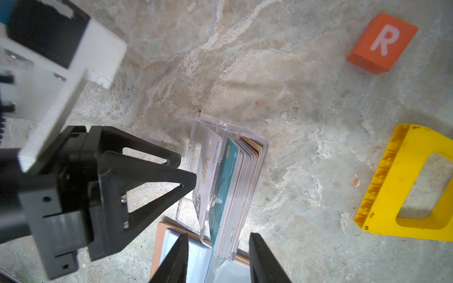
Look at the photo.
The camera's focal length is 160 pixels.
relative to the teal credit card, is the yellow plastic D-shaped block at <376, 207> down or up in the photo Down
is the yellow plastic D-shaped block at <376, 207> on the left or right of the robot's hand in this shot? Right
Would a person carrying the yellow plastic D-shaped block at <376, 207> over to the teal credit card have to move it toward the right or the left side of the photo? Left
